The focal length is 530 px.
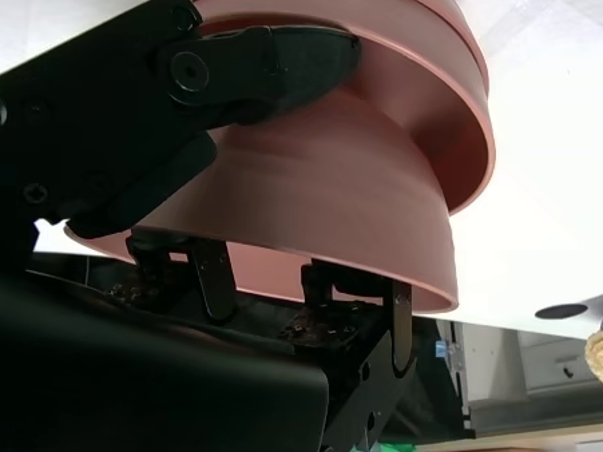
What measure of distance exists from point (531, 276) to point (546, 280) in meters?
0.019

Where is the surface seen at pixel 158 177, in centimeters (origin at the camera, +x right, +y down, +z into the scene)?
(-2.5, -0.8, 9.3)

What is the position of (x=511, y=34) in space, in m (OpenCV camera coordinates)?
(0.094, -0.086, 0.230)

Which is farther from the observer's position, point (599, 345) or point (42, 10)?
point (599, 345)

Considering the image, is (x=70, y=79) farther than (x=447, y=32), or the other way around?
(x=447, y=32)

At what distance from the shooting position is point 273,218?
12.5 centimetres

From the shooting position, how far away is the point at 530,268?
0.477 metres

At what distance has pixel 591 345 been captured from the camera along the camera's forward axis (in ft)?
1.727

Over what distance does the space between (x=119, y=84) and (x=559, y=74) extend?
0.237 meters

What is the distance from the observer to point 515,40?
0.234m

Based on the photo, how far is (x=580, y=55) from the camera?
9.51 inches

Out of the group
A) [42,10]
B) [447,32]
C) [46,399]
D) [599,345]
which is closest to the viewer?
[46,399]

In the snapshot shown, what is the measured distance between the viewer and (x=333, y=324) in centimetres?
13.6

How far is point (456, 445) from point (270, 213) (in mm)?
1851

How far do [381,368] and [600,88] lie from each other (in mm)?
218

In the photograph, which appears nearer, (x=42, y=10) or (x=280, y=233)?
(x=280, y=233)

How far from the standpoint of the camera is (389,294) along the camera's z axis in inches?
5.32

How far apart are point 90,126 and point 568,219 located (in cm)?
39.4

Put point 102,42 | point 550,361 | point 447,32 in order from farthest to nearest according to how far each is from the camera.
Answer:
point 550,361 > point 447,32 > point 102,42

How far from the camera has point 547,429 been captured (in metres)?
1.462

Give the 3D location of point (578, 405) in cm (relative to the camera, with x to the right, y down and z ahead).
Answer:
(82.1, 53.5, 149.6)

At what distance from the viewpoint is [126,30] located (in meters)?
0.087

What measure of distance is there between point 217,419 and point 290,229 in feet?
0.182
